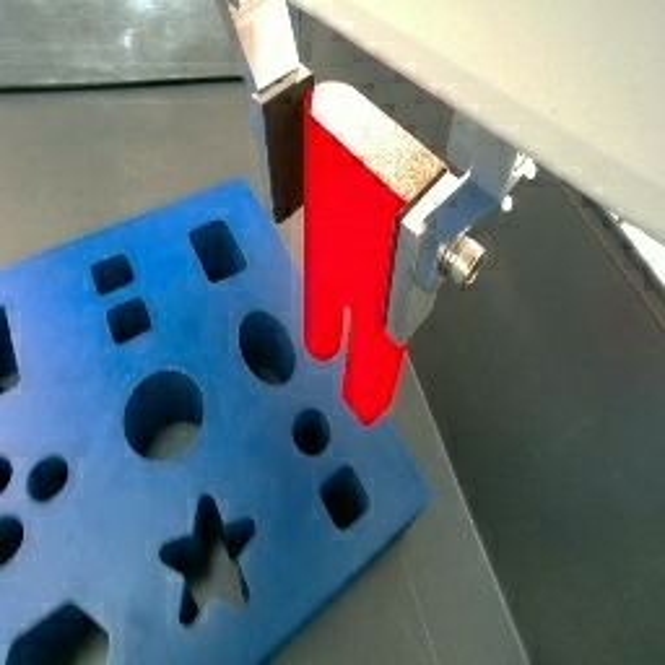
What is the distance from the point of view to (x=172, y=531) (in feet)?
0.651

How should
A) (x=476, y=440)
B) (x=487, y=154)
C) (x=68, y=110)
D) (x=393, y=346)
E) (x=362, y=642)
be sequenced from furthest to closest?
(x=68, y=110), (x=476, y=440), (x=362, y=642), (x=393, y=346), (x=487, y=154)

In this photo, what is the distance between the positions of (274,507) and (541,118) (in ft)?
0.604

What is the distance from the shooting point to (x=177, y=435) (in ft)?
0.879

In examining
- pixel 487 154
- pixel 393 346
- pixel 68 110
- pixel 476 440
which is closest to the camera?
pixel 487 154

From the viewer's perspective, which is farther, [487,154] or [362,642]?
[362,642]

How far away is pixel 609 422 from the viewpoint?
0.661 feet

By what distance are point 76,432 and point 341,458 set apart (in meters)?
0.142

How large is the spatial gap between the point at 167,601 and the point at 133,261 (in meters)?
0.165

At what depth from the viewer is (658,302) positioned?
18.4cm

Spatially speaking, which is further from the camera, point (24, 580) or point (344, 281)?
point (24, 580)

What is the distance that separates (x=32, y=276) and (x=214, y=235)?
11.8 centimetres

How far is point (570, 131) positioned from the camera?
0.063 metres

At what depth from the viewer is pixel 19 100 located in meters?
0.406

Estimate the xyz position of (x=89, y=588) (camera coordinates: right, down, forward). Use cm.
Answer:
(-10.7, 8.7, 18.3)

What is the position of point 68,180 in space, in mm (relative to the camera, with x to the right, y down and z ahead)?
(-233, -104, 366)

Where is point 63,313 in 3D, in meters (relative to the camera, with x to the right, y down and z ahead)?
(-0.159, -0.009, 0.245)

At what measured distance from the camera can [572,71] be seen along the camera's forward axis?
6.0 cm

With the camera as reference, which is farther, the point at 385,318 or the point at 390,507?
the point at 390,507

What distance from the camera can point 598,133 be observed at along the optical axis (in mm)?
60

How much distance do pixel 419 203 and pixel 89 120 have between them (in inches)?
16.49

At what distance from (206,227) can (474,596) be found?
0.854 ft

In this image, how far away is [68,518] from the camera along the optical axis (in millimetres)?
194
